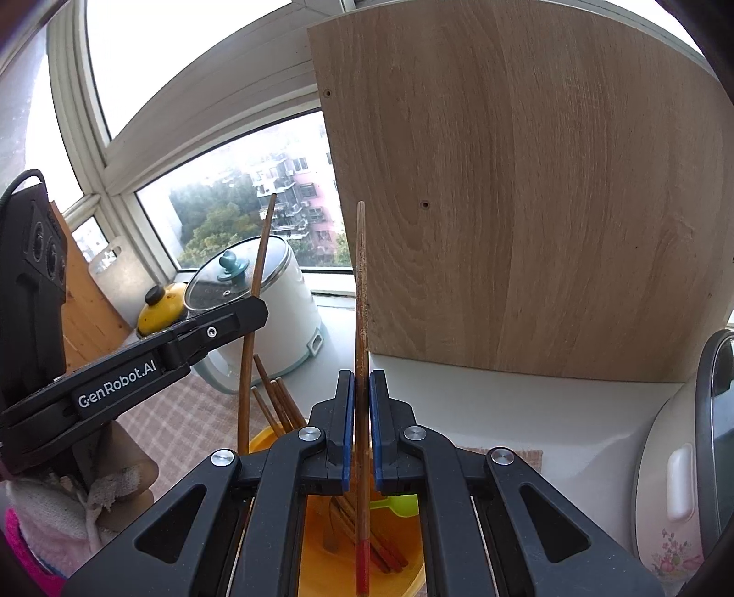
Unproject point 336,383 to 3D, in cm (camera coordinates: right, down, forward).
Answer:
(-3.5, 10.5, 37.0)

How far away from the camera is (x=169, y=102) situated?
279 millimetres

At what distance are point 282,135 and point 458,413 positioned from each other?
0.446 metres

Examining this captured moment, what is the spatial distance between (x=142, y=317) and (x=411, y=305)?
1.684 ft

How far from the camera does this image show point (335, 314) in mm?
471

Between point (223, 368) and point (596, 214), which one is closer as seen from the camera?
point (596, 214)

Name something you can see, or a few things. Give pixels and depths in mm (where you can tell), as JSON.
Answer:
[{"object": "rice cooker", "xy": [675, 459]}, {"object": "yellow container", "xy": [264, 438], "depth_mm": 179}, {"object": "green spoon", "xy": [394, 503], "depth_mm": 155}]

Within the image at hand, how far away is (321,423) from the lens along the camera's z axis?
0.287 ft

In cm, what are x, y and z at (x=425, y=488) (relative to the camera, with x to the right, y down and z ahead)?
(1.8, 5.1, 6.6)

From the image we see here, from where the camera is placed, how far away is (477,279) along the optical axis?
269 millimetres

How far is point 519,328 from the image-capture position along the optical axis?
10.98 inches

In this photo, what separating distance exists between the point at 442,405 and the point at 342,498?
0.185 metres

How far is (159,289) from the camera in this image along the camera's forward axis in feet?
1.488

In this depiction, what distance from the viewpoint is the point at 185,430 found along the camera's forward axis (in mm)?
345

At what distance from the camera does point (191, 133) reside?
0.311m

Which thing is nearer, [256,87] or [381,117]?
[381,117]

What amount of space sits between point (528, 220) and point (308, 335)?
12.26 inches

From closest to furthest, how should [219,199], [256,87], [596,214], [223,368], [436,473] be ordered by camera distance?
[436,473], [596,214], [256,87], [223,368], [219,199]
